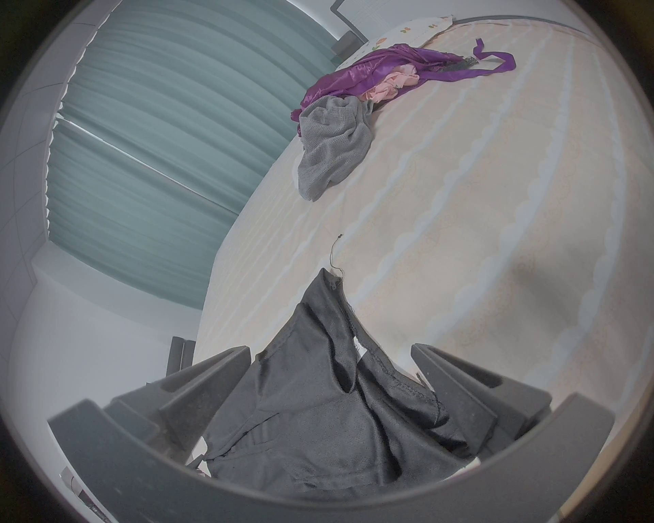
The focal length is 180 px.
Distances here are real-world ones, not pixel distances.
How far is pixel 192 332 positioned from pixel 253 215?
215.7 centimetres

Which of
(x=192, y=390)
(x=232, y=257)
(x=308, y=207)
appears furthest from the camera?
(x=232, y=257)

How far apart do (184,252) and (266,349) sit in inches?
76.99

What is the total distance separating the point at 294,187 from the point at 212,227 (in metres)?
1.45

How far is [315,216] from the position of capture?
0.31 metres

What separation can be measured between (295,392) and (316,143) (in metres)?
0.37

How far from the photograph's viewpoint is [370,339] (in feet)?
0.49

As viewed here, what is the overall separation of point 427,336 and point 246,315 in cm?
36.9

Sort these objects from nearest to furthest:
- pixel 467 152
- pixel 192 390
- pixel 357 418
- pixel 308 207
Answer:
pixel 192 390 → pixel 357 418 → pixel 467 152 → pixel 308 207

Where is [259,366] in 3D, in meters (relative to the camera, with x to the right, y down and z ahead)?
(-0.097, 0.152, 0.225)

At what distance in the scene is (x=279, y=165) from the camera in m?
0.87

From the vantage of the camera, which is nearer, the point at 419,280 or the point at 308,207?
the point at 419,280

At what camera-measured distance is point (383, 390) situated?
116 millimetres

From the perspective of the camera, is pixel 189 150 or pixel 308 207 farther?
pixel 189 150

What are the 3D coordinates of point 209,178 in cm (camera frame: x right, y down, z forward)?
(-97.7, -69.8, 122.9)

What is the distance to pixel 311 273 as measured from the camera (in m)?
0.25

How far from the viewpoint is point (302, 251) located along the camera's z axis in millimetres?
297

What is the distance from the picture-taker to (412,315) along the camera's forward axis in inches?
5.23

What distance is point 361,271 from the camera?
190 mm

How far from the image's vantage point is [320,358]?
0.17 meters

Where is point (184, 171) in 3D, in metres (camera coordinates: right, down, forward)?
(-1.171, -0.745, 1.107)

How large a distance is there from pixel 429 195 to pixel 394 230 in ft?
0.17

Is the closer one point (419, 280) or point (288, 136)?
point (419, 280)
